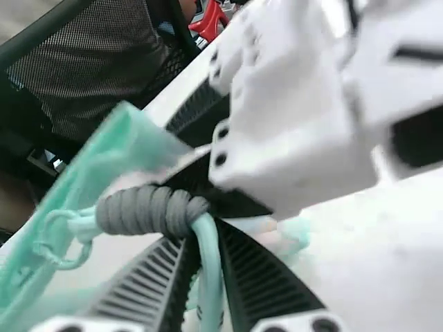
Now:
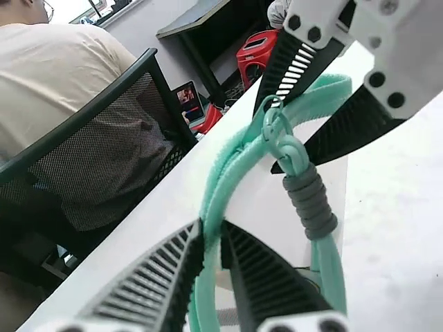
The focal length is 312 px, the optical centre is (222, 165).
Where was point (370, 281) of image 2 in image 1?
[373, 242]
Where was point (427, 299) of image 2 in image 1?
[429, 267]
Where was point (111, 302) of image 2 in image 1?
on the gripper
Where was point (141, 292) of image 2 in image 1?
on the gripper
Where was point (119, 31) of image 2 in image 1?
out of view
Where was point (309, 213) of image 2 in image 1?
moved
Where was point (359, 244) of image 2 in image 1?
[365, 202]
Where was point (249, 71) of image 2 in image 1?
out of view
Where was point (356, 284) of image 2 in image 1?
[358, 243]
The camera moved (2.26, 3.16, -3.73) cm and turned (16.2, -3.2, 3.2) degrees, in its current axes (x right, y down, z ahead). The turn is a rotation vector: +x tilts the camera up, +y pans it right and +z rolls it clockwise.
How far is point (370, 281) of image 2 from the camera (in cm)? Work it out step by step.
In image 1: (373, 242)
Lens distortion: small
Without the rotation = (373, 242) rotated by (-16.2, 3.2, -3.2) degrees = (423, 339)
Disparity in y = 339 - 281 = 58 px
Pixels from centre = 339 - 165 = 174 px
Depth = (focal length * move down - pixels from centre * move ahead) / disparity = (312 * 3.16 - 174 * (-3.73)) / 58 = (985.92 - (-649.02)) / 58 = 1634.94 / 58 = 28.2 cm
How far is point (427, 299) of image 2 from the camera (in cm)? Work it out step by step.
In image 1: (429, 267)
Lens distortion: small
Without the rotation = (429, 267) rotated by (-16.2, 3.2, -3.2) degrees = (498, 370)
Disparity in x = 498 - 427 = 71 px
Pixels from centre = 498 - 222 = 276 px
Depth = (focal length * move right - pixels from centre * move ahead) / disparity = (312 * 2.26 - 276 * (-3.73)) / 71 = (705.12 - (-1029.48)) / 71 = 1734.6 / 71 = 24.4 cm
